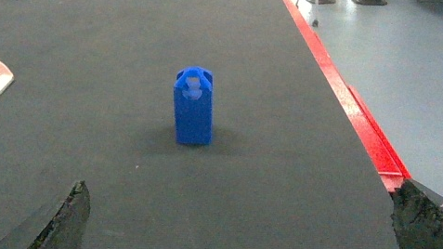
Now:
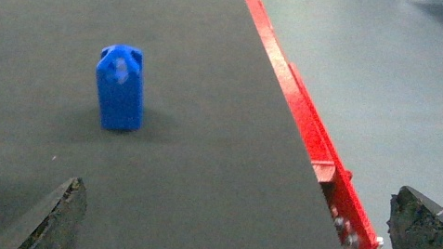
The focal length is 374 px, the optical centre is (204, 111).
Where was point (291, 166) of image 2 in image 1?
[357, 176]
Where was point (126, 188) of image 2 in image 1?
[202, 192]
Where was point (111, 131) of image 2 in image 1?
[185, 145]
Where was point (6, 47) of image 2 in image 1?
[90, 80]
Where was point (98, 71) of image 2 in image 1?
[176, 89]
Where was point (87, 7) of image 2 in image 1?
[156, 46]
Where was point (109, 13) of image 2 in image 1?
[176, 49]
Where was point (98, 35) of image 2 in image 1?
[168, 68]
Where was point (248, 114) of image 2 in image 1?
[311, 131]
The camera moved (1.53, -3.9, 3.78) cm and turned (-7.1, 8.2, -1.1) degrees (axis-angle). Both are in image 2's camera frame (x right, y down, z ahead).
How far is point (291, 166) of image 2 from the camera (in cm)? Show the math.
In image 1: (357, 176)
Lens distortion: small
Without the rotation = (357, 176) rotated by (7.1, -8.2, 1.1) degrees = (295, 129)
Parallax in y = 129 - 166 = -37 px
Pixels from centre = 129 - 111 = 18 px
Depth = (focal length × move down - pixels from centre × move ahead) / parallax = (374 × (-3.9) - 18 × 3.78) / (-37) = (-1458.6 - 68.04) / (-37) = -1526.64 / (-37) = 41.3 cm
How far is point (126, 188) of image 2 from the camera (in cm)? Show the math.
In image 1: (202, 192)
Lens distortion: small
Without the rotation = (202, 192) rotated by (7.1, -8.2, 1.1) degrees = (147, 145)
Parallax in y = 145 - 188 = -43 px
Pixels from centre = 145 - 111 = 34 px
Depth = (focal length × move down - pixels from centre × move ahead) / parallax = (374 × (-3.9) - 34 × 3.78) / (-43) = (-1458.6 - 128.52) / (-43) = -1587.12 / (-43) = 36.9 cm
